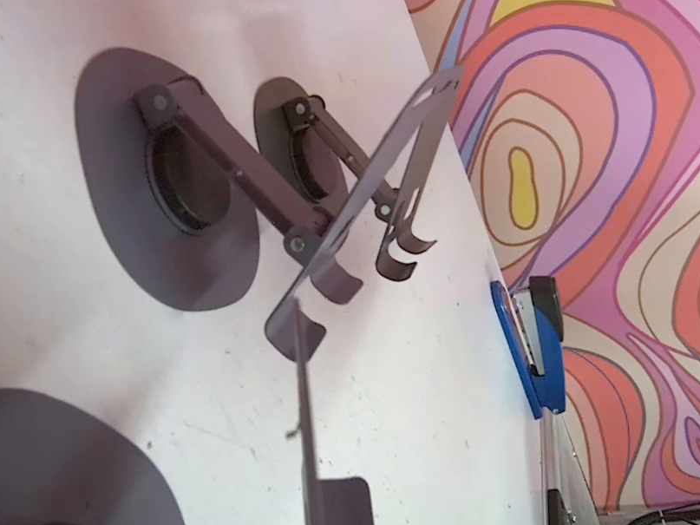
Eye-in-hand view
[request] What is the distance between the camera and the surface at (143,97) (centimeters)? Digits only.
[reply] 17.7
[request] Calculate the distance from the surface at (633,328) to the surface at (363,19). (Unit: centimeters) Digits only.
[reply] 51.2
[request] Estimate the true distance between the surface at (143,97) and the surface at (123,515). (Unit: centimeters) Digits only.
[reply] 11.3
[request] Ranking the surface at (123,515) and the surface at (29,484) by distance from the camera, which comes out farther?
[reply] surface at (123,515)
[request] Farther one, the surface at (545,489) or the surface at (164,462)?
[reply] surface at (545,489)
